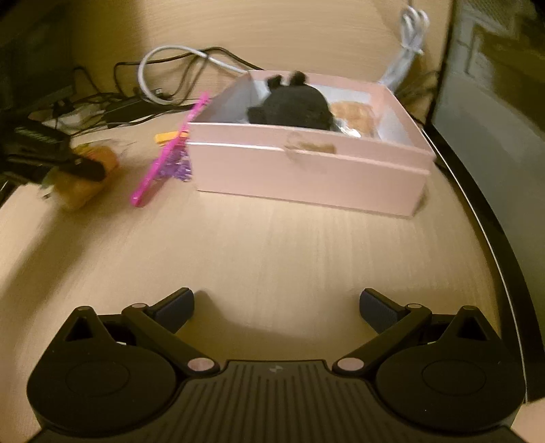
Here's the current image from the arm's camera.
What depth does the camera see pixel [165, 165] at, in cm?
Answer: 25.0
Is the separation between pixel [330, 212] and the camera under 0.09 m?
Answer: Nope
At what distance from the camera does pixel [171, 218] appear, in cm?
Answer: 20.3
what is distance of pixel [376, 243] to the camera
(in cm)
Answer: 19.2
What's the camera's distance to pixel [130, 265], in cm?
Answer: 17.1
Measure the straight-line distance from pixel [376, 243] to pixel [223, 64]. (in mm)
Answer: 358
